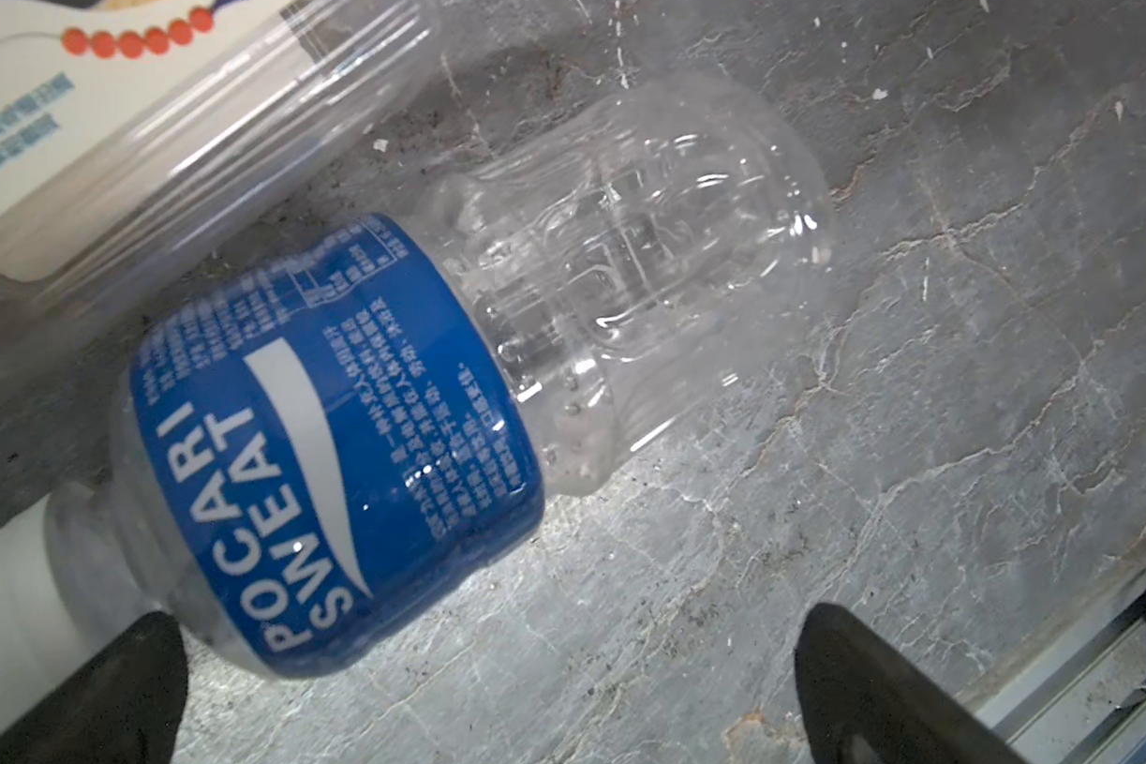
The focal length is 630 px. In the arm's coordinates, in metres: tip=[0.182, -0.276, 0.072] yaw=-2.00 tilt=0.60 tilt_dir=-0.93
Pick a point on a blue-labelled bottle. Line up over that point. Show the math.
Blue-labelled bottle: pixel (360, 411)
Where the gripper would land: (407, 531)
Error right in the picture: about -0.019 m
Error up in the picture: about 0.035 m
Picture right, in the arm's axes = (cos(yaw), sin(yaw)) = (cos(-2.00), sin(-2.00)) = (-0.416, -0.909)
Picture up, in the arm's axes = (-sin(yaw), cos(yaw)) = (0.909, -0.416)
Move = error right * picture right + error up * picture up = -0.019 * (-0.416, -0.909) + 0.035 * (0.909, -0.416) = (0.040, 0.003) m
Goal = tip + move = (0.182, -0.276) + (0.040, 0.003) = (0.222, -0.273) m
Distance to move = sqrt(0.040^2 + 0.003^2) = 0.040 m
Lined up before the move (within 0.02 m)? 0.040 >= 0.02, so no
